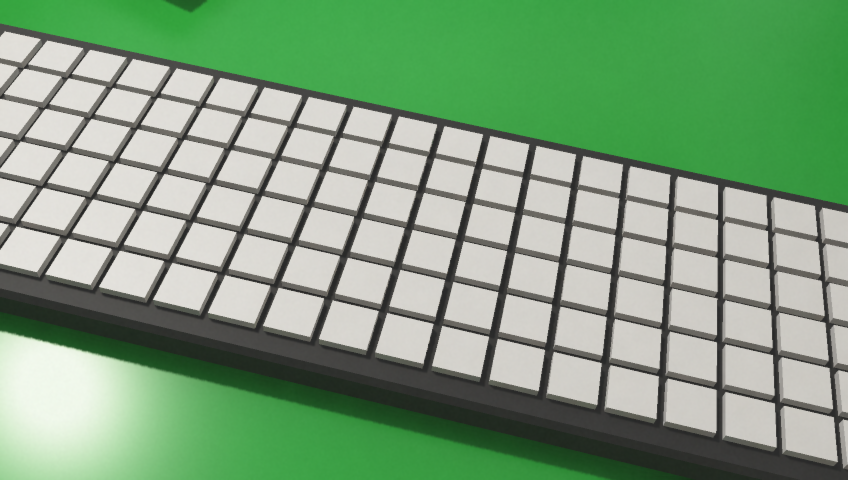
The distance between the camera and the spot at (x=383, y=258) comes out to 310 mm.
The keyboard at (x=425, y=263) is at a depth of 310 mm.
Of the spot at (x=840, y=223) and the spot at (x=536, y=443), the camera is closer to the spot at (x=536, y=443).
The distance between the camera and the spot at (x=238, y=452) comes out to 278 mm.
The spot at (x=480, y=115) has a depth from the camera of 387 mm.
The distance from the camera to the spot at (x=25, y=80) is 352 mm.
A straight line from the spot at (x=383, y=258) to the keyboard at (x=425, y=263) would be 15 mm long.
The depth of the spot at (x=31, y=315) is 297 mm.
